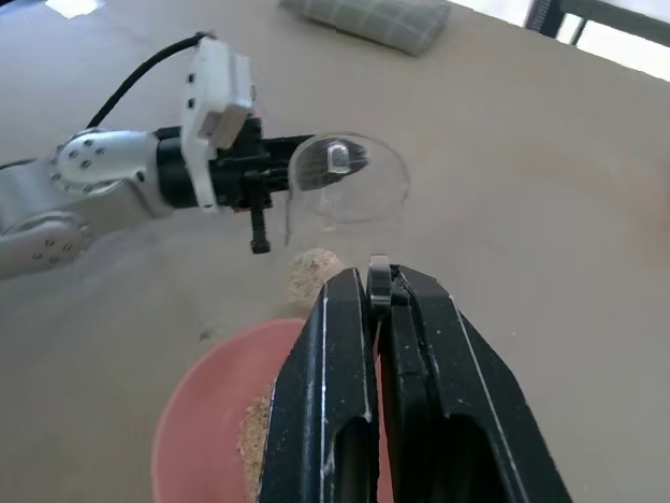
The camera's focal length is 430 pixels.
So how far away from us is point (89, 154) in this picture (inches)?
Somewhere near 10.6in.

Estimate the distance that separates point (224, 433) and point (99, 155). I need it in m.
Roughly 0.193m in a straight line.

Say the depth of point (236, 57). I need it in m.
Point (236, 57) sits about 0.251m away.

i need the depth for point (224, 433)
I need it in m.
Looks like 0.255m.

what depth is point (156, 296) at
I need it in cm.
It's roughly 32.8cm from the lens.

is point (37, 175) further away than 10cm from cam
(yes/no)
Yes

